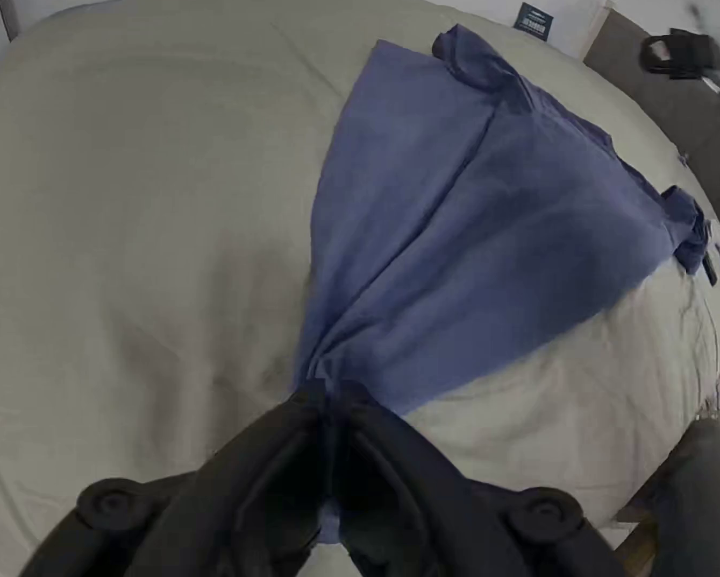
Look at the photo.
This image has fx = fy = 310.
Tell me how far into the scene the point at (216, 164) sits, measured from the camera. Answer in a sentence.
The point at (216, 164) lies at roughly 7.2 inches from the camera.
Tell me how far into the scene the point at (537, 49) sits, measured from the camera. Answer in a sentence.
The point at (537, 49) lies at roughly 24.7 inches from the camera.
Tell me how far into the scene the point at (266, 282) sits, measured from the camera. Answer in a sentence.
The point at (266, 282) lies at roughly 6.3 inches from the camera.
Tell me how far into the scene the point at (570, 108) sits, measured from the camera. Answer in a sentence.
The point at (570, 108) lies at roughly 15.9 inches from the camera.
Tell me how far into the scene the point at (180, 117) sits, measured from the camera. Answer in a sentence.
The point at (180, 117) lies at roughly 7.6 inches from the camera.
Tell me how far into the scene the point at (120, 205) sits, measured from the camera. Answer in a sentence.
The point at (120, 205) lies at roughly 6.1 inches from the camera.
